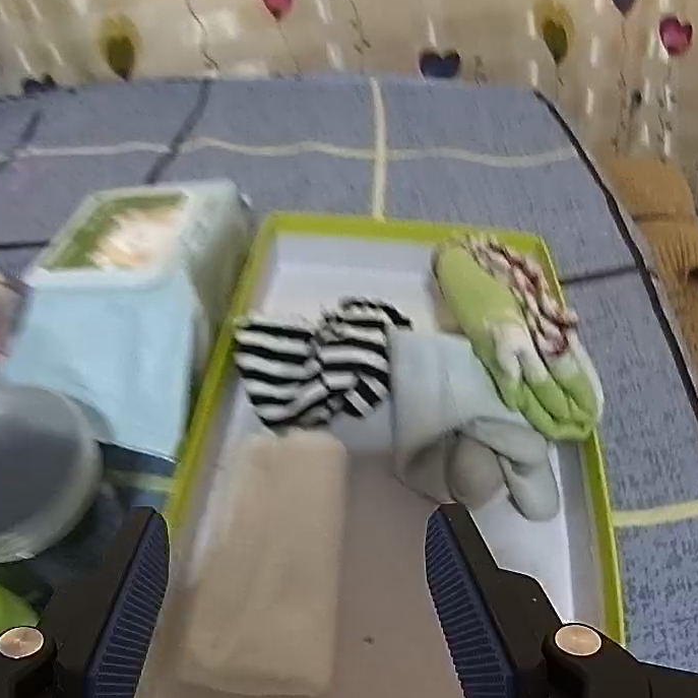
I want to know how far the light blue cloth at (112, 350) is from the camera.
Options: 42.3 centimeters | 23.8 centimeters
23.8 centimeters
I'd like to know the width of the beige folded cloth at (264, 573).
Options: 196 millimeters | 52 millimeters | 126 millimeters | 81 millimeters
52 millimeters
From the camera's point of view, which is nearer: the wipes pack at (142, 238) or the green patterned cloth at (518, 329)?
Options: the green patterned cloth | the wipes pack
the green patterned cloth
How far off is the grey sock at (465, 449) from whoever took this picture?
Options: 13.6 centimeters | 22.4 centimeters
22.4 centimeters
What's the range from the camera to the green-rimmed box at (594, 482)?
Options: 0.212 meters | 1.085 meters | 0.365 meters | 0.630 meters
0.212 meters
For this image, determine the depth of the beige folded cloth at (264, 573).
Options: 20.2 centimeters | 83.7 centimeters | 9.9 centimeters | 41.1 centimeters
20.2 centimeters
